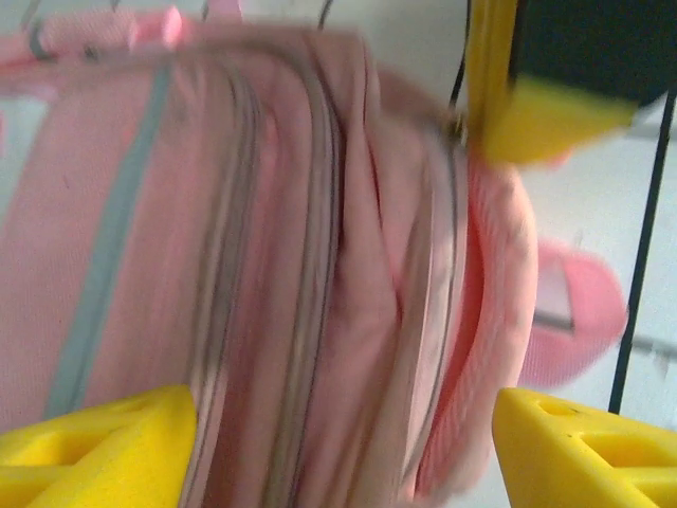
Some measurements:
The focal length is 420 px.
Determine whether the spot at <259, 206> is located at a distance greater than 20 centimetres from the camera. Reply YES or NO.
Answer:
NO
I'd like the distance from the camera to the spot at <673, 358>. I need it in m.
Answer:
0.167 metres
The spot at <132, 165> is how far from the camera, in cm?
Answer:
18.6 centimetres
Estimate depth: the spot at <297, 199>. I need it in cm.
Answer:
15.5 centimetres
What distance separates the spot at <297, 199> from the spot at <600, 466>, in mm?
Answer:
120 millimetres
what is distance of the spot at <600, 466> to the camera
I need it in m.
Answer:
0.061 metres
